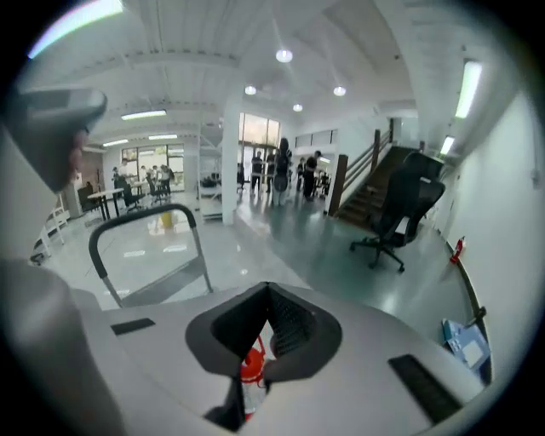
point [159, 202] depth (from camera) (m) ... 3.39
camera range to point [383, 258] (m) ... 1.20
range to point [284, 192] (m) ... 3.00
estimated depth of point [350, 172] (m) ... 2.55
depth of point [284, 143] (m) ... 2.56
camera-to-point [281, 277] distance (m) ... 1.14
